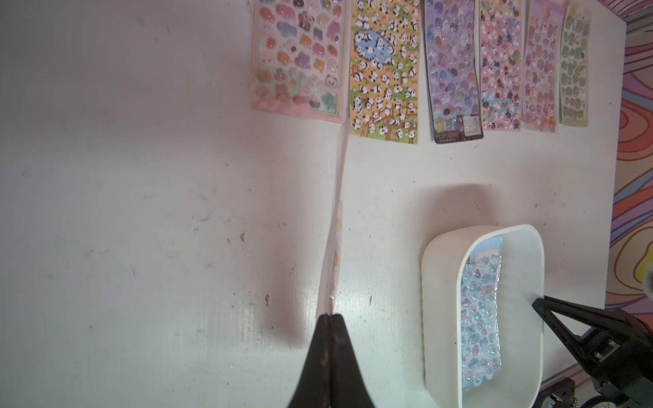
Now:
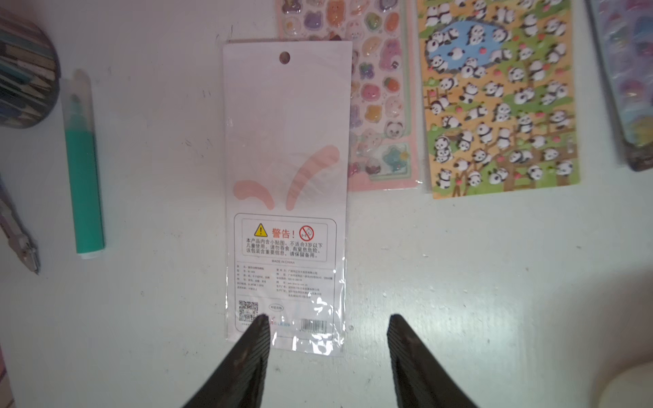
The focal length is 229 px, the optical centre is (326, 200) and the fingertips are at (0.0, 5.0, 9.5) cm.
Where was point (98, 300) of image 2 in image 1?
out of view
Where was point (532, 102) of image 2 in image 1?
[401, 94]
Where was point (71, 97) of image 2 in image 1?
out of view
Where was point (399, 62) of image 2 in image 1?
[338, 38]
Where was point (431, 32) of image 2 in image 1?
[358, 29]
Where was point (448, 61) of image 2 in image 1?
[365, 51]
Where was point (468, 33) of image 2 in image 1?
[376, 40]
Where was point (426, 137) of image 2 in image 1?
[349, 93]
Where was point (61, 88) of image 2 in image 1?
out of view
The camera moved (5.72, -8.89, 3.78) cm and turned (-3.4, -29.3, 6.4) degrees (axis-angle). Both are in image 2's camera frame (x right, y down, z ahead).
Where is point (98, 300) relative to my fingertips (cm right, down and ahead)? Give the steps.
In image 1: out of view, so can't triangulate
Estimated depth ≈ 20.5 cm
Right of the camera ≈ -20.6 cm
Down from the camera ≈ 8.4 cm
Offset = (right, down, depth) − fingertips = (-20.6, 8.4, 20.5) − (0.0, 5.0, 9.5) = (-20.6, 3.4, 11.0) cm
Between the fingers? no
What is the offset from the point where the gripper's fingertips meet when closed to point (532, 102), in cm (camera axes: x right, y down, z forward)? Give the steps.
In image 1: (401, 94)
Lens distortion: small
Without the rotation = (401, 94) rotated by (3.4, 29.3, -6.4) degrees = (560, 11)
Disparity in y = 11 − 102 = -91 px
Pixels from centre = 11 − 200 = -189 px
Depth = (focal length × move down − pixels from centre × move ahead) ÷ disparity = (229 × (-8.89) − (-189) × 3.78) ÷ (-91) = (-2035.81 − (-714.42)) ÷ (-91) = -1321.39 ÷ (-91) = 14.5 cm
Right of the camera ≈ 13.1 cm
Down from the camera ≈ -5.9 cm
Offset = (right, down, depth) − fingertips = (13.1, -5.9, 14.5) − (0.0, 5.0, 9.5) = (13.1, -10.9, 5.0) cm
Between the fingers? no
